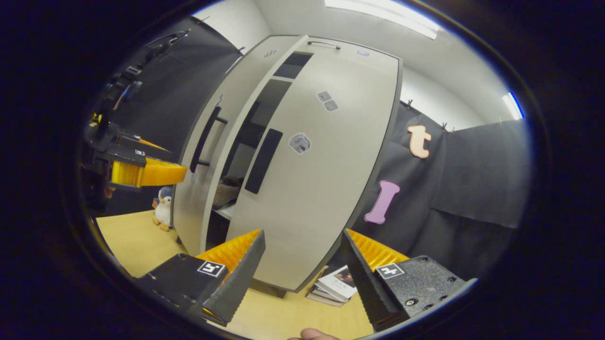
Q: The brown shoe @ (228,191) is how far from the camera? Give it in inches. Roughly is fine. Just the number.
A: 15
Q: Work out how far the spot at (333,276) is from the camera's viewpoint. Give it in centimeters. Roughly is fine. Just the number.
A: 53
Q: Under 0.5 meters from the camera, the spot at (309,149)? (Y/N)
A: Y
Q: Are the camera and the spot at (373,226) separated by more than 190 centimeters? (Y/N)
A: N
